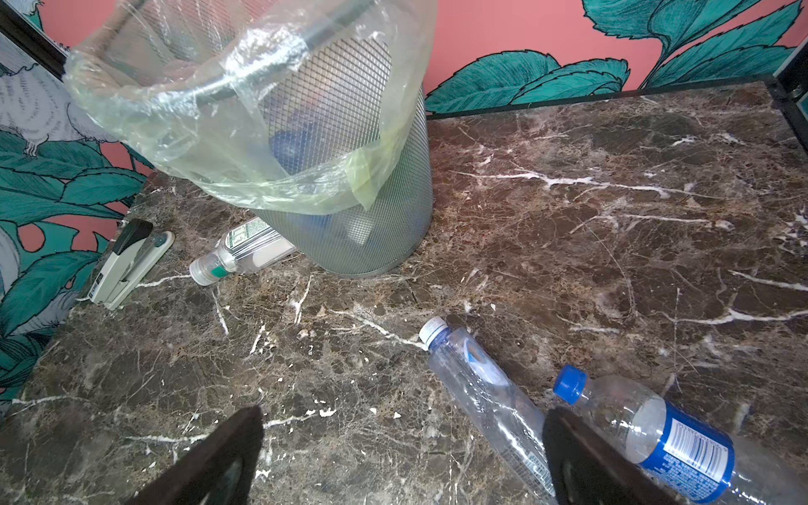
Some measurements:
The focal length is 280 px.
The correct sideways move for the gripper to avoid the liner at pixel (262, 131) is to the right.
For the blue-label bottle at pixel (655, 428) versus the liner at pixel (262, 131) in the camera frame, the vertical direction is down.
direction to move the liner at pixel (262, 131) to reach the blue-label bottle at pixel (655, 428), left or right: right
